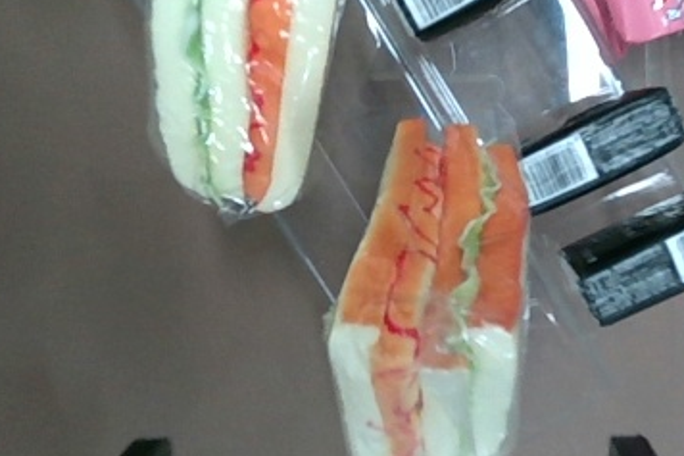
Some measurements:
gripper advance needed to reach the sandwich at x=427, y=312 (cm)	3.8
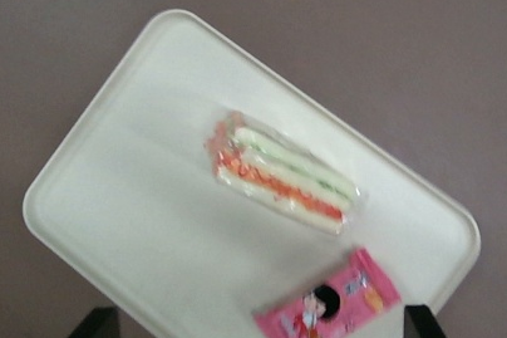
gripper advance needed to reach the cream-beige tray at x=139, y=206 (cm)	31.2
